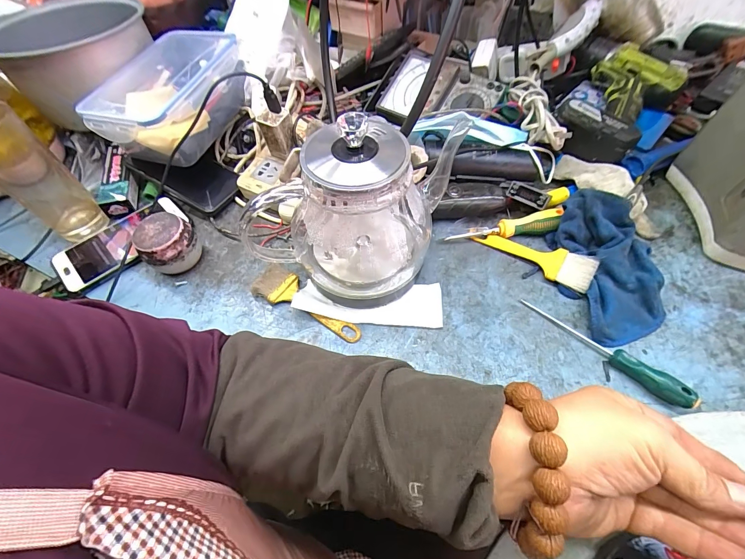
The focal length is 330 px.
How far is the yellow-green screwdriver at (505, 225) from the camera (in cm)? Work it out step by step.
Edge pixels: (443, 240), (564, 211)
Actual size across the view ≈ 15.4 cm
Size in pixels = √((564 − 443)² + (240 − 211)²) = 124 px
Distance from the camera = focal length × actual size ÷ size in pixels = 330 × 15.4 ÷ 124 = 41.0 cm
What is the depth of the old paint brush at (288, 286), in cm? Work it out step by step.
Edge pixels: (255, 280), (361, 333)
Actual size across the view ≈ 13.5 cm
Size in pixels = √((361 − 255)² + (333 − 280)²) = 119 px
Distance from the camera = focal length × actual size ÷ size in pixels = 330 × 13.5 ÷ 119 = 37.4 cm
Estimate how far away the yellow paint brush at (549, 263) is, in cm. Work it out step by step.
Edge pixels: (471, 238), (589, 287)
Actual size across the view ≈ 15.2 cm
Size in pixels = √((589 − 471)² + (287 − 238)²) = 128 px
Distance from the camera = focal length × actual size ÷ size in pixels = 330 × 15.2 ÷ 128 = 39.2 cm
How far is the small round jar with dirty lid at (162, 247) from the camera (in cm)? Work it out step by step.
Edge pixels: (132, 243), (201, 243)
Actual size across the view ≈ 8.3 cm
Size in pixels = 201 − 132 = 69 px
Distance from the camera = focal length × actual size ÷ size in pixels = 330 × 8.3 ÷ 69 = 39.7 cm
